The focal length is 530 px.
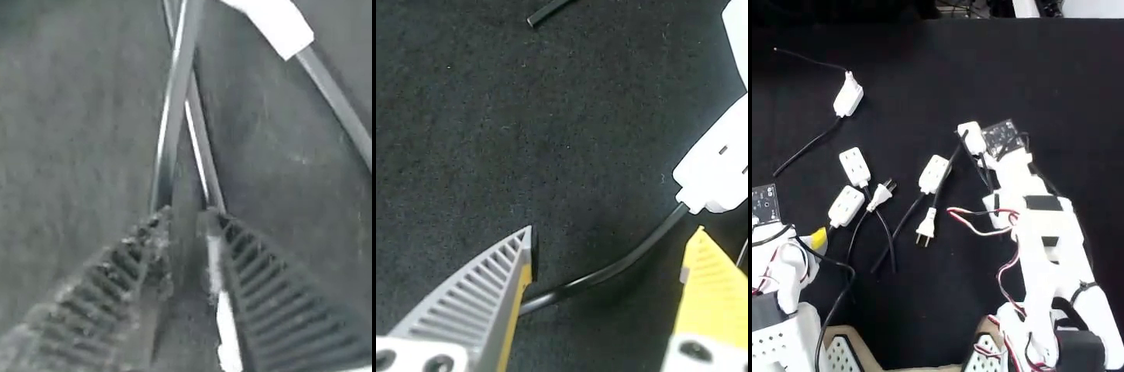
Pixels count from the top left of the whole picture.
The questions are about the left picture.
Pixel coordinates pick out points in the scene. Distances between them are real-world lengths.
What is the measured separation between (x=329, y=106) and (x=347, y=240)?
0.128 ft

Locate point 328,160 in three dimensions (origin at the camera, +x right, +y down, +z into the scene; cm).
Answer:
(4.0, -0.7, 14.9)

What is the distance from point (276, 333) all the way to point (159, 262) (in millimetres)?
33

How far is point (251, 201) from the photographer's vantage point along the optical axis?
0.489ft

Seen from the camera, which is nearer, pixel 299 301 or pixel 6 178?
pixel 299 301

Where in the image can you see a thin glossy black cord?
[183,81]

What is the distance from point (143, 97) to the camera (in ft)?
0.469

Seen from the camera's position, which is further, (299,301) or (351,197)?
(351,197)

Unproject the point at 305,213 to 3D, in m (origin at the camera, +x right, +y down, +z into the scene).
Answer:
(0.034, 0.008, 0.150)

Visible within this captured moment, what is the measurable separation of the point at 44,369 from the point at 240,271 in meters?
0.041

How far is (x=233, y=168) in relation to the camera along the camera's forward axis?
5.80 inches

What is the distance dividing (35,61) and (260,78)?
60 millimetres

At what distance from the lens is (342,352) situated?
0.281 feet

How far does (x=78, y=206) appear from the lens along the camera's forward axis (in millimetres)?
146

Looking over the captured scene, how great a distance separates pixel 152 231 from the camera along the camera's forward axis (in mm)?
120

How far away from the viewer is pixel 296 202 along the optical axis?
15.0 centimetres

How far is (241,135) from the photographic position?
0.146 m
